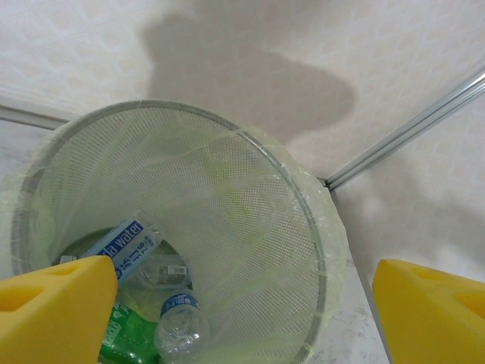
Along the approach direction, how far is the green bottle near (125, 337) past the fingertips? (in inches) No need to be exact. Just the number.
6

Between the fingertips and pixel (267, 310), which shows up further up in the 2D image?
the fingertips

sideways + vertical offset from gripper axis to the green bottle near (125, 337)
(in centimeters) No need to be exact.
left by 15 and down by 28

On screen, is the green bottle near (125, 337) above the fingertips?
no

